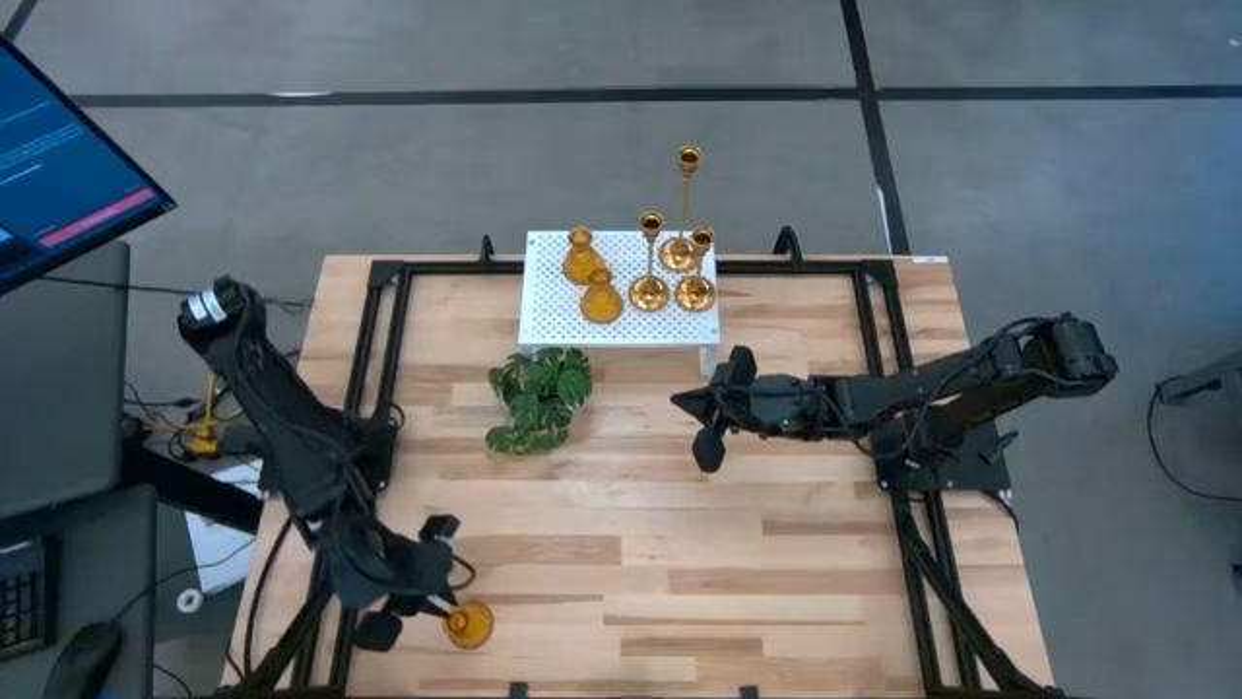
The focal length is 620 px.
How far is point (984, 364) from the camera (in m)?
0.690
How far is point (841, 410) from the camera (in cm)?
77.8
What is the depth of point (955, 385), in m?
0.705
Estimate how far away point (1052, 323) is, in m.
0.702
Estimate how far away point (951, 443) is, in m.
0.882
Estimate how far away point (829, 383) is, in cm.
80.0
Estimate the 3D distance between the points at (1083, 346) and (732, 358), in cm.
40.9
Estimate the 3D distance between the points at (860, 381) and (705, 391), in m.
0.212
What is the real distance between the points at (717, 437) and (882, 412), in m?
0.206
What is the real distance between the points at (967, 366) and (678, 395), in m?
0.376
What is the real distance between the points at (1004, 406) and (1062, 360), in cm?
11.7
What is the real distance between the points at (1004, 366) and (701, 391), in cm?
37.5
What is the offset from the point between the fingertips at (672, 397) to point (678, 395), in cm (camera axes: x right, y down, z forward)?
0.8, -0.4, -0.9
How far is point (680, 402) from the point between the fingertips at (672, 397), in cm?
1.8
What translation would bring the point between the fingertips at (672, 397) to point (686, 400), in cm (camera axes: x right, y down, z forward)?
1.8, 0.4, -2.5
